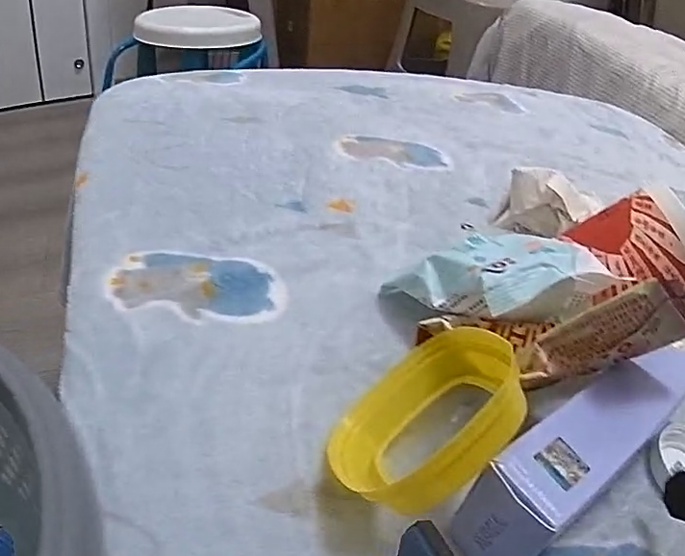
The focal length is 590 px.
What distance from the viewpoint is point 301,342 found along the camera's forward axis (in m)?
0.265

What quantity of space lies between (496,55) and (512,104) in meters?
0.557

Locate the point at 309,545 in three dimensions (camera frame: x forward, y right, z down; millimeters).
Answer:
(184, -9, 89)

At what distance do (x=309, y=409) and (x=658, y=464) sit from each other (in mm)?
163

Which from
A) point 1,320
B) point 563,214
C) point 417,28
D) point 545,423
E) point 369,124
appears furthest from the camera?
point 417,28

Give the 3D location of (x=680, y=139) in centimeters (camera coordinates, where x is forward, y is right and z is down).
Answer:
(70.9, 47.3, -20.7)

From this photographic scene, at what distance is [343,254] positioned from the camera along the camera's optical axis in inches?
12.94

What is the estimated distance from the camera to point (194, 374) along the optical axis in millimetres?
239

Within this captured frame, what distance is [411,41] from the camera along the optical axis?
141.7cm

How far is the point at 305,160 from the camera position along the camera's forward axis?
1.381ft

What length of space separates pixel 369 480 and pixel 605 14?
1.173 metres

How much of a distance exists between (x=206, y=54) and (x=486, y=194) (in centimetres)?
85.0

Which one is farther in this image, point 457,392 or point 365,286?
point 365,286

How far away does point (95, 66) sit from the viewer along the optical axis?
64.80 inches

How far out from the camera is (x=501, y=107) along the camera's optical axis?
60.8 cm

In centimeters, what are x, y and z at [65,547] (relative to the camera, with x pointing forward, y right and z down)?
(14.6, -7.9, 7.8)

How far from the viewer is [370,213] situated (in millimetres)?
372

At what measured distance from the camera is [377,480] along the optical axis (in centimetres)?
20.2

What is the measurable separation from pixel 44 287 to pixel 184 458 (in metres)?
0.893

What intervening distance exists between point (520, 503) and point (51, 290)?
97.8cm

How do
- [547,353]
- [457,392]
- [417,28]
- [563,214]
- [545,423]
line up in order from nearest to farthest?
[545,423], [547,353], [457,392], [563,214], [417,28]

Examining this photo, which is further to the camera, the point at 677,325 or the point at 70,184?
the point at 70,184
